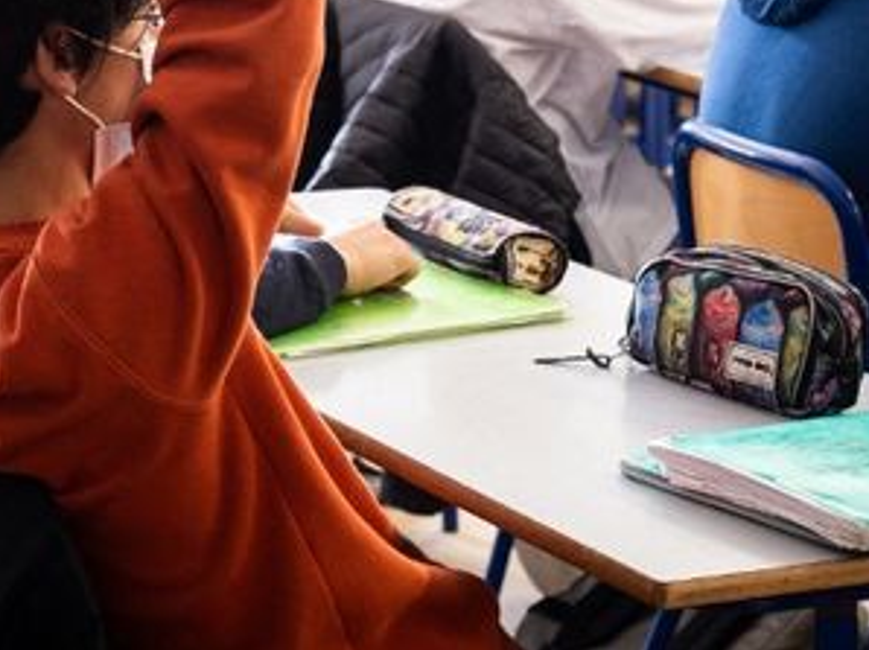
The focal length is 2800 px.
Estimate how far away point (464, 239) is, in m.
2.557
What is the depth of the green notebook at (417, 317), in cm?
243.4
